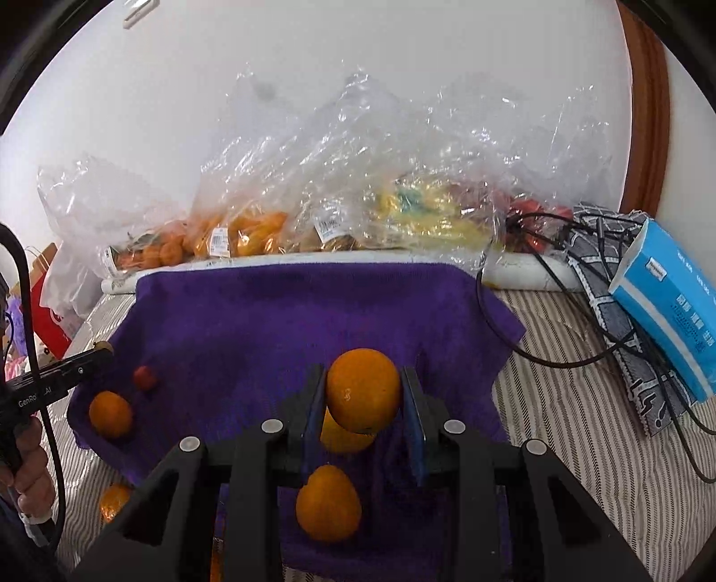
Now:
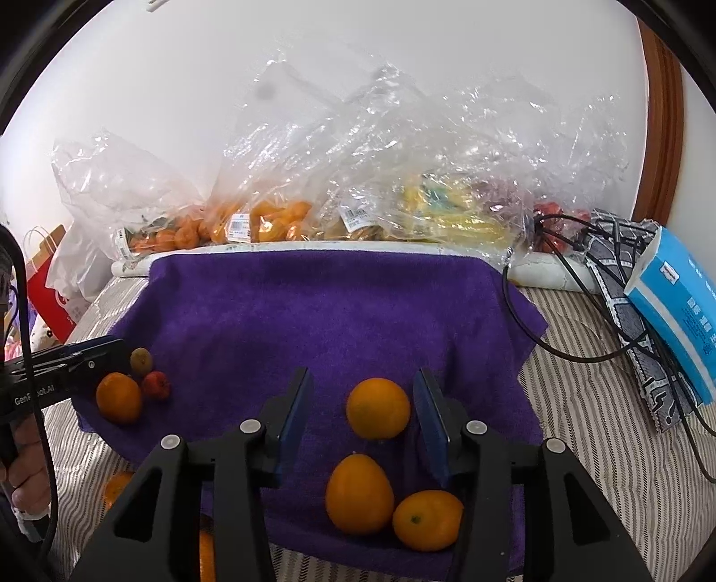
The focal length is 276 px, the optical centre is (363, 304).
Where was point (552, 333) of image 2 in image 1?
[532, 336]
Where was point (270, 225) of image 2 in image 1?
[247, 239]
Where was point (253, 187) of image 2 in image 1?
[230, 201]
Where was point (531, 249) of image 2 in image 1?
[505, 251]
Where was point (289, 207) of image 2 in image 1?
[265, 219]
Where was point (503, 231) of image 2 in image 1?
[475, 235]
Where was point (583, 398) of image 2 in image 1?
[564, 404]
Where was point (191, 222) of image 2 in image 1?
[175, 237]
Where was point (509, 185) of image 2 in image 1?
[480, 187]
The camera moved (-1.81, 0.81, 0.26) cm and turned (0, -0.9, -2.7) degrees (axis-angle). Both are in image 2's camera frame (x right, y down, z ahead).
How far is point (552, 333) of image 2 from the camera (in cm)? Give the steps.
Same point in image 1: (532, 336)
Lens distortion: too large to triangulate
Depth by eye ≈ 18.6 cm
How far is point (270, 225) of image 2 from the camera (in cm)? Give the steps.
Same point in image 1: (247, 239)
Lens distortion: too large to triangulate
Depth by eye ≈ 29.6 cm
